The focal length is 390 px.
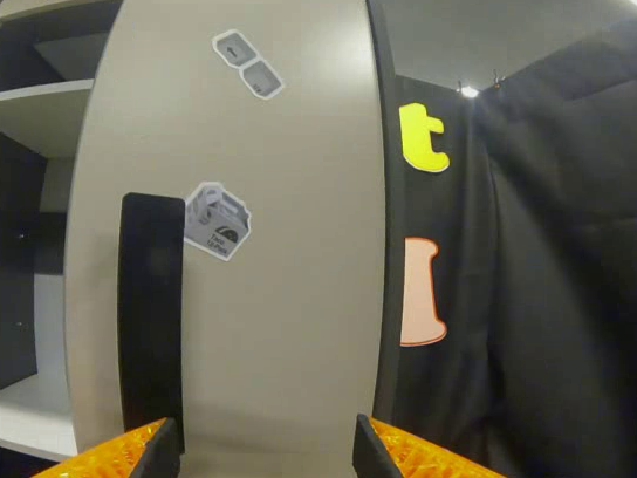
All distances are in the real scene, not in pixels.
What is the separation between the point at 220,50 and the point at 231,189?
16.6 centimetres

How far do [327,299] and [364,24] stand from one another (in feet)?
1.166

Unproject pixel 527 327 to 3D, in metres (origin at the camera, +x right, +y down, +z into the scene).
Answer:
(0.572, 0.251, 0.860)

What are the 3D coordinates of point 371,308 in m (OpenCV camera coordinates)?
(0.050, 0.071, 0.334)

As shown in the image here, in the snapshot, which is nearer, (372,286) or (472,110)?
(372,286)

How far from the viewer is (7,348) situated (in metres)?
0.422

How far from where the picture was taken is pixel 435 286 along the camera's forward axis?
94.1 cm

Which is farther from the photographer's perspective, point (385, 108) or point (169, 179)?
point (385, 108)

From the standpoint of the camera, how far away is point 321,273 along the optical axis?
32.3 centimetres

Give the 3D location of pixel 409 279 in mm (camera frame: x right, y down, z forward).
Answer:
(230, 111, 908)

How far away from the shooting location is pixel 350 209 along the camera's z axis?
0.337 m

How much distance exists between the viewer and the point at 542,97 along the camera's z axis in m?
0.889

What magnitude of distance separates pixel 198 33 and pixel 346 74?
158 mm

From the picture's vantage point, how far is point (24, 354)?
18.14 inches

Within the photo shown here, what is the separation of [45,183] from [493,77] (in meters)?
1.404

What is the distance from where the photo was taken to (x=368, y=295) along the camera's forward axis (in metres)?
0.334

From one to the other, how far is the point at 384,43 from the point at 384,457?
0.430 metres

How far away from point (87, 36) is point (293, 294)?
57.8cm

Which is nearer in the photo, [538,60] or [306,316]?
[306,316]

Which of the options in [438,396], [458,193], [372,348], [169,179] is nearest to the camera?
[169,179]

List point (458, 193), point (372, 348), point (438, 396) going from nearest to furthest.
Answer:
point (372, 348) < point (438, 396) < point (458, 193)

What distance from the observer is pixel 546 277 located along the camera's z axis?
0.846 meters

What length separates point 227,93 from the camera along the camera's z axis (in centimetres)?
31.2
